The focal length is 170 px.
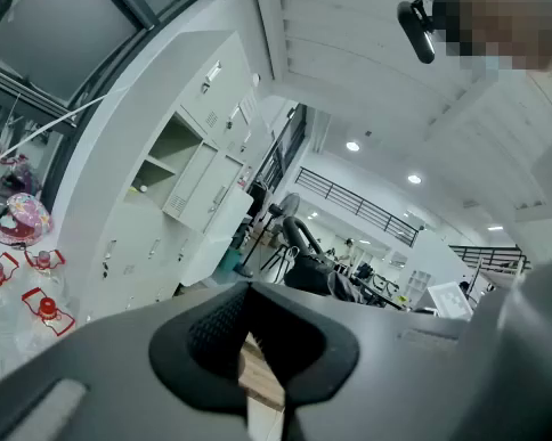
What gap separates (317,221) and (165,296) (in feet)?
18.655

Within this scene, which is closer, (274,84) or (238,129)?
(238,129)

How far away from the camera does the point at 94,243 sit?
17.13 inches

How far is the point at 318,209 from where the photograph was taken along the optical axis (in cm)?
630.6

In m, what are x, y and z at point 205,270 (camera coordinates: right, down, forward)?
(-0.647, 0.488, 1.517)

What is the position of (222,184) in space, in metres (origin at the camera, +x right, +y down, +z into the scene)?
(-0.243, -0.168, 0.753)

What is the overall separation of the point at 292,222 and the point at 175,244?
911 millimetres

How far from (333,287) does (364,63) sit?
190.1 cm

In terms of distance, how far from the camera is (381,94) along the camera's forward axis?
137.0 centimetres

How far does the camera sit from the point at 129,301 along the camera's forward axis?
758mm

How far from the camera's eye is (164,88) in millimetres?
459

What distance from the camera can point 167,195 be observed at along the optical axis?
2.369 feet

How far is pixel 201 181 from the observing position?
72.8 centimetres

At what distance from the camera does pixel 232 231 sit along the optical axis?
1677 mm

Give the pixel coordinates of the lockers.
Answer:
(160, 157)

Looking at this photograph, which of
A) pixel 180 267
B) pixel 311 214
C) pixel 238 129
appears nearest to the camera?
pixel 238 129

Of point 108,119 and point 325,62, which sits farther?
point 325,62

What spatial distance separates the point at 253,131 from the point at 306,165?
5615 millimetres
